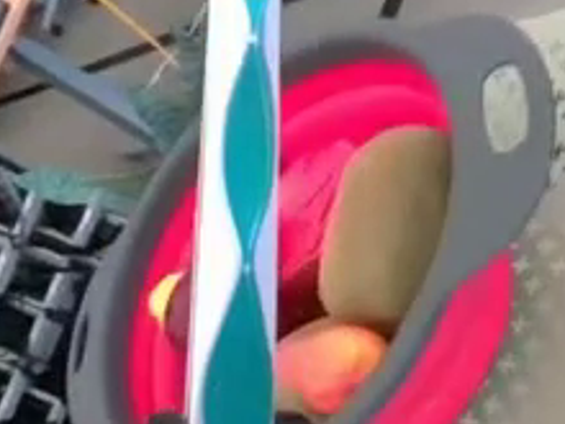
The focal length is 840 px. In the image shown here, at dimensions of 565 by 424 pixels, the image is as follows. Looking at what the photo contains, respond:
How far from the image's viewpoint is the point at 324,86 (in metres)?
0.368

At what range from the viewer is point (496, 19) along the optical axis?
0.918 ft

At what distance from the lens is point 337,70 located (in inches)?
14.10

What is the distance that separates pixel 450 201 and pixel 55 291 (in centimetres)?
211.5

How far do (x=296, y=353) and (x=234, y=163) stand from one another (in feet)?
0.581

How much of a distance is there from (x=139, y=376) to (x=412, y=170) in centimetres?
16.3

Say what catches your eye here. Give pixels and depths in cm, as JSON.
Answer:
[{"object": "slim blue-and-white stick", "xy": [234, 224], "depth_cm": 10.1}]

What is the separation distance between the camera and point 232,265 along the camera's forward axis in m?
0.100

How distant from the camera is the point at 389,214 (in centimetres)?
27.0

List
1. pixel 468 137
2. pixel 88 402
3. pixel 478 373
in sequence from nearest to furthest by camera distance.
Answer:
pixel 468 137 → pixel 478 373 → pixel 88 402

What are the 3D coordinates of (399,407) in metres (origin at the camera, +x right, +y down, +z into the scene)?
(0.037, 0.063, 0.270)

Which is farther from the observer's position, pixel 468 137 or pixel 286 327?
pixel 286 327

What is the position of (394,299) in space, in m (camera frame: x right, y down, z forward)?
(0.034, 0.028, 0.266)

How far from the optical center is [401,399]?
0.876ft

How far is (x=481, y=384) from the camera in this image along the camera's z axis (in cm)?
31.1

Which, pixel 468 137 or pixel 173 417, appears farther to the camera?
pixel 468 137

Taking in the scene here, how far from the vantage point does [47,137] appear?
11.779 ft

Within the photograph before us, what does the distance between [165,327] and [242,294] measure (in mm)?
274
